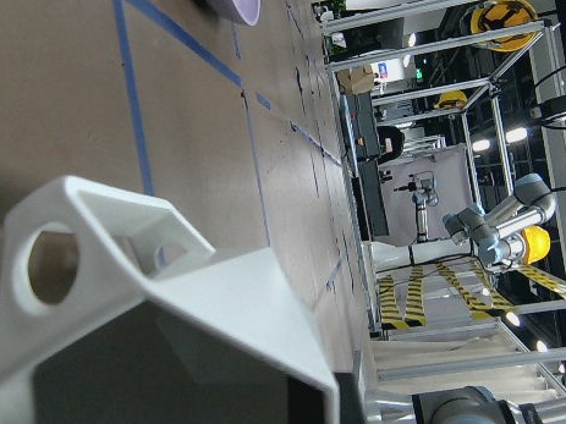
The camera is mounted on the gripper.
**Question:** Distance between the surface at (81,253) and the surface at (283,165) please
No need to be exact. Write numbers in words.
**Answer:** Fifty-one centimetres.

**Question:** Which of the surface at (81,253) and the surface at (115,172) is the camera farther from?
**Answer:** The surface at (115,172).

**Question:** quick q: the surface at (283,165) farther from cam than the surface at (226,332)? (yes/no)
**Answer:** Yes.

